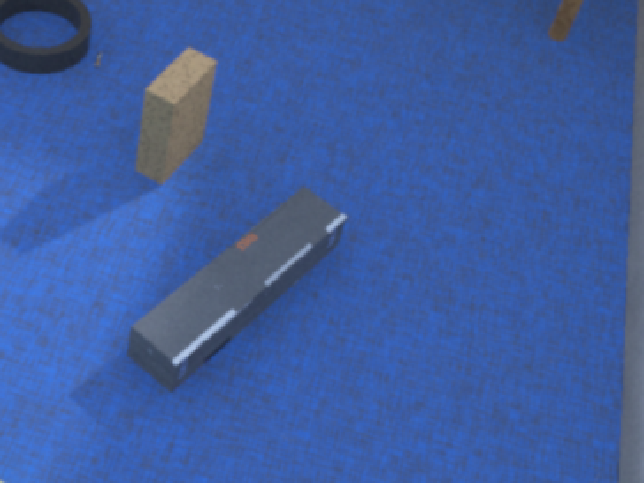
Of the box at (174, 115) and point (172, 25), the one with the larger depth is point (172, 25).
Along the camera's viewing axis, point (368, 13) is one hundred twenty-two centimetres out.
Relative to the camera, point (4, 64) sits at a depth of one hundred seven centimetres.
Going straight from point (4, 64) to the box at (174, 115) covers twenty-one centimetres.
